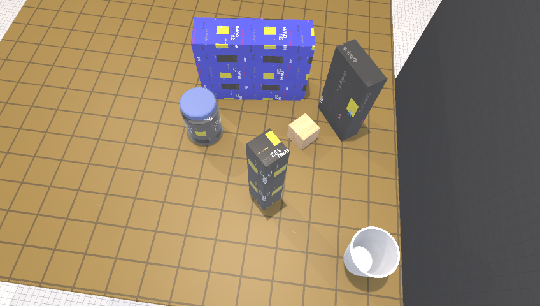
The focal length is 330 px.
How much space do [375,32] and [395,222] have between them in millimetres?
457

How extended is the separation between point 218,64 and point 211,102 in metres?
0.081

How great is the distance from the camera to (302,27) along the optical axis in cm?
57.4

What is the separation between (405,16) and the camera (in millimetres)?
2022

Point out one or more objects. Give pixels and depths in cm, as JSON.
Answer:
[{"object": "jar", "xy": [201, 115], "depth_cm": 55.4}, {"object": "cup", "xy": [372, 253], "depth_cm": 56.0}, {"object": "box", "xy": [253, 57], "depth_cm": 58.1}]

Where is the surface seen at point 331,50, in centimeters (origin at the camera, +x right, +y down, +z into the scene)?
(14.1, -23.6, 76.4)

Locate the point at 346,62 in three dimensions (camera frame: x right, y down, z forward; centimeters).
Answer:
(12.1, -14.2, 52.6)

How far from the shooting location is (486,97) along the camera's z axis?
0.898 m

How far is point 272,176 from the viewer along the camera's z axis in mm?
468

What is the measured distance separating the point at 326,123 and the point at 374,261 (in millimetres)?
278

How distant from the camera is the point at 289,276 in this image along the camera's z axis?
551 mm

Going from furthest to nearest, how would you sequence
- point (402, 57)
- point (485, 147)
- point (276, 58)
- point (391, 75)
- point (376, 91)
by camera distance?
1. point (402, 57)
2. point (485, 147)
3. point (391, 75)
4. point (276, 58)
5. point (376, 91)

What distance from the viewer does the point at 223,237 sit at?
0.575m

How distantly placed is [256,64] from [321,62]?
208 millimetres

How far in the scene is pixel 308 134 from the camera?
619 millimetres

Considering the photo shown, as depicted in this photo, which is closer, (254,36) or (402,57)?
(254,36)

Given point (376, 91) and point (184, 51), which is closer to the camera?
point (376, 91)

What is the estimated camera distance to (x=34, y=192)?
0.598m
